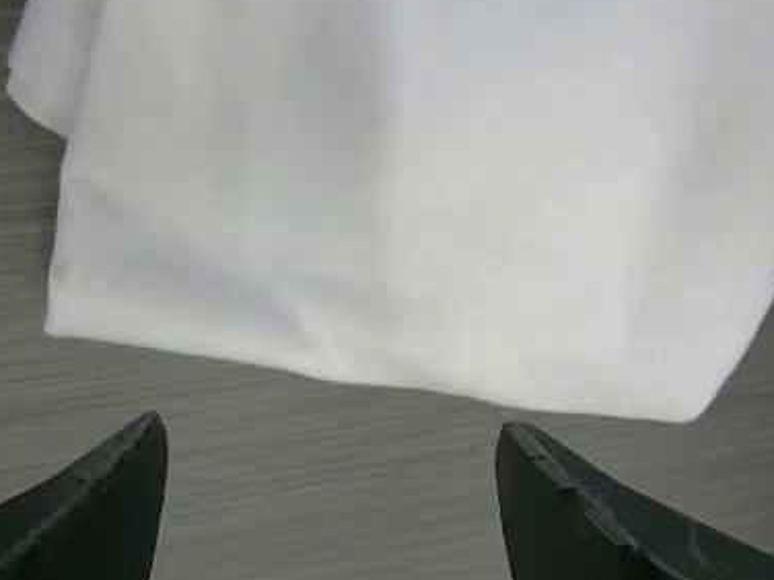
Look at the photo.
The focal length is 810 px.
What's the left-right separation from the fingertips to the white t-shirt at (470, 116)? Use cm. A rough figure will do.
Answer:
Right by 3cm.
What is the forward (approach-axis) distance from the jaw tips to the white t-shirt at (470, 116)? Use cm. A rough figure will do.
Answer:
10cm.
